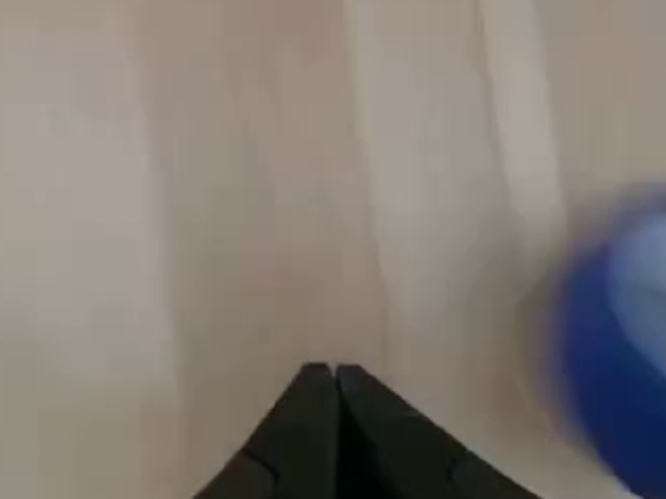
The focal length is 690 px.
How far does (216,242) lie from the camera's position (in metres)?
0.159

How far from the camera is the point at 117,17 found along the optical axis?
0.525ft

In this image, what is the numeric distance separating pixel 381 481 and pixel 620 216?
0.125 metres

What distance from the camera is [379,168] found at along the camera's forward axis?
0.546 ft

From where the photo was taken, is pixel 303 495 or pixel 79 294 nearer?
pixel 303 495

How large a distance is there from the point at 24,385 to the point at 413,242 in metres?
0.096

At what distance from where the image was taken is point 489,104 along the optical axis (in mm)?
172

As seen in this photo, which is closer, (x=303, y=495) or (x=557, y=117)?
(x=303, y=495)

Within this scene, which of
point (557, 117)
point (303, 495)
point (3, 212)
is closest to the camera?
point (303, 495)

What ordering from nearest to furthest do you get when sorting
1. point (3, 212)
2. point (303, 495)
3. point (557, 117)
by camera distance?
point (303, 495) < point (3, 212) < point (557, 117)

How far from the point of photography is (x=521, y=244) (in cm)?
17.0

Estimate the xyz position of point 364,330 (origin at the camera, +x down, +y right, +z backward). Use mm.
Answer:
(19, 7, -162)

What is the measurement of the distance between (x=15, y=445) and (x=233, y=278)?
6.2 cm

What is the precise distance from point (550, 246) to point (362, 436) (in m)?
0.106

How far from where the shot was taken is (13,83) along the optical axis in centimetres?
15.5

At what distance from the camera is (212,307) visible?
0.158 metres

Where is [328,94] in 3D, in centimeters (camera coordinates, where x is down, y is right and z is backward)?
(-3.7, -0.1, -16.6)

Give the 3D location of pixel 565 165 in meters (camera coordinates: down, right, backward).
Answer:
(-0.020, 0.056, -0.174)

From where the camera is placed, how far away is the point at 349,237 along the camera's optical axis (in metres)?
0.164

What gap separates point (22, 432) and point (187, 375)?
1.55 inches

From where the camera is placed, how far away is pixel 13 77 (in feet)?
0.509

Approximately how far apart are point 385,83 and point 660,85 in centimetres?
6.9
